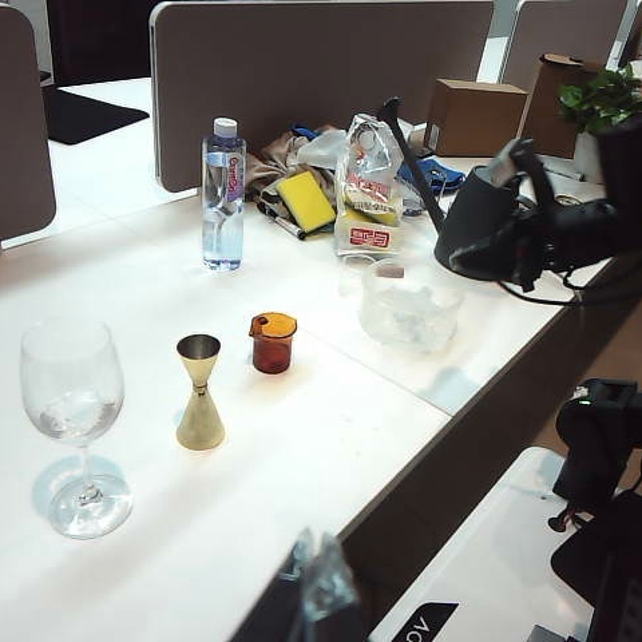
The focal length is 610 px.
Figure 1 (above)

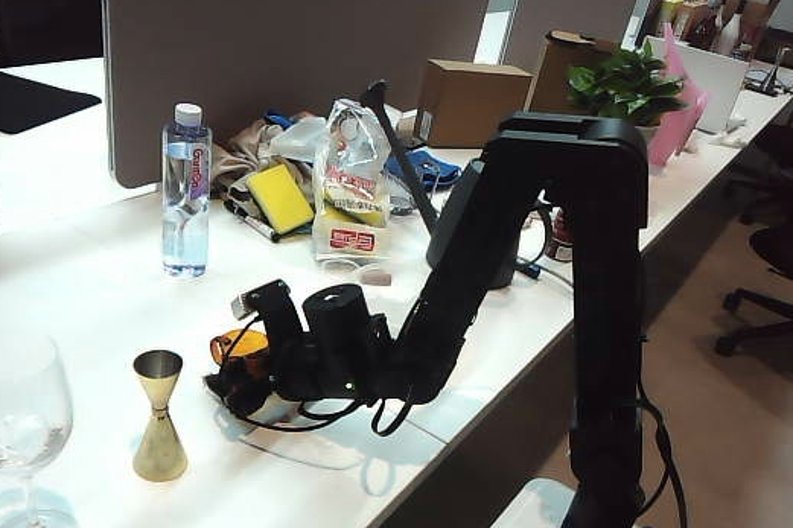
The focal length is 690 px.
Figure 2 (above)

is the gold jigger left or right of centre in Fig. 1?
left
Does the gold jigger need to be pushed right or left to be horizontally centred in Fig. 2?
right
